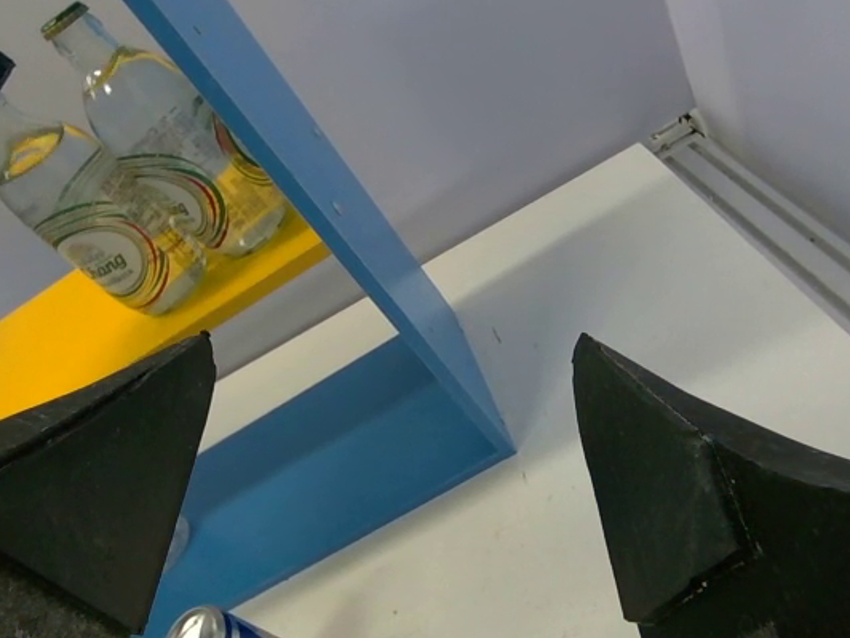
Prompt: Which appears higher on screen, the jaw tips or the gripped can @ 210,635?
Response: The jaw tips

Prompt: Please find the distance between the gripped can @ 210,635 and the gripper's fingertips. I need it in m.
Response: 0.348m

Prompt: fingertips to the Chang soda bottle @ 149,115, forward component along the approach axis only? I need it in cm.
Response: 20.9cm

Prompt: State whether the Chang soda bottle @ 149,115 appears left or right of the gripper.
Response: Left

